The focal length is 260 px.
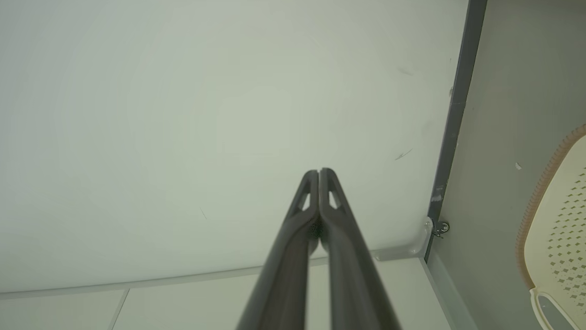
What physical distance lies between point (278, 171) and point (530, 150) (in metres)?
0.588

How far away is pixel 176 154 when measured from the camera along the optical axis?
2.337 ft

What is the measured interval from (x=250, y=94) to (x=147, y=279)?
2.762 feet

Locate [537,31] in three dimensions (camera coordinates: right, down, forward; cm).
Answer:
(43.7, -23.9, 42.7)

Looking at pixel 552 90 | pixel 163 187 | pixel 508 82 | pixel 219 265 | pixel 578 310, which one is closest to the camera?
pixel 578 310

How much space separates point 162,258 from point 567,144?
109.4cm

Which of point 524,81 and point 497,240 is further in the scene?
point 497,240

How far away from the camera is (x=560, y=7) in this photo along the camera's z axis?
1.237 feet

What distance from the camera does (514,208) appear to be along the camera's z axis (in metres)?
0.542

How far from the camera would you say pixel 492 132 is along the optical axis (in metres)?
0.581

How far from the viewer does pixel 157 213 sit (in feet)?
2.714

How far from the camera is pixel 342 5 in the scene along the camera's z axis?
535mm

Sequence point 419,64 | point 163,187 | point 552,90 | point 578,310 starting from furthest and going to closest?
point 163,187 → point 419,64 → point 552,90 → point 578,310

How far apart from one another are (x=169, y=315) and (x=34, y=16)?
2.866ft

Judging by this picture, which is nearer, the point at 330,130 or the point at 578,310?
the point at 578,310

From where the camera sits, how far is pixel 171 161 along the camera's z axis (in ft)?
2.377

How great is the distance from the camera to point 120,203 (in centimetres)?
79.4

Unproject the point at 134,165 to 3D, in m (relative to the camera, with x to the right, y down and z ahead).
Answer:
(-0.428, 0.003, 0.725)

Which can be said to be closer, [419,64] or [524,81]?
[524,81]

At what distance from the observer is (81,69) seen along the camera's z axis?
0.579 meters

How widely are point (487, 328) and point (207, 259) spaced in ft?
2.997

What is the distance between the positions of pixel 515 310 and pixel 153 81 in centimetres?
100.2

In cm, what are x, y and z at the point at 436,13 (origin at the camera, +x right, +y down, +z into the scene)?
(31.4, -33.1, 54.7)
